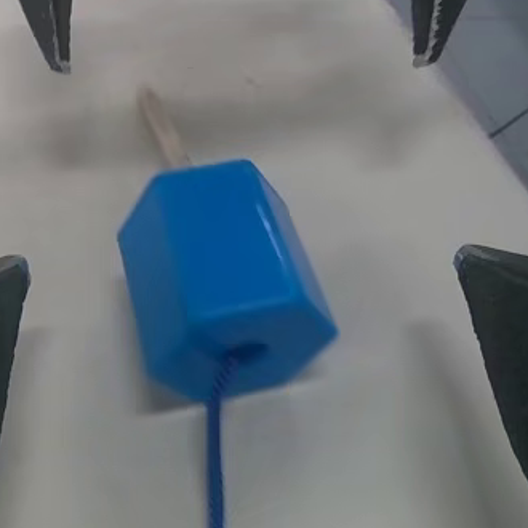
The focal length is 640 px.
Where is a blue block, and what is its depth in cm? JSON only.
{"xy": [221, 279], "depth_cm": 9.4}
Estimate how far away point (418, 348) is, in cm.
11.2
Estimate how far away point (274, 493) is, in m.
0.095
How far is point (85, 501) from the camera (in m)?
0.094
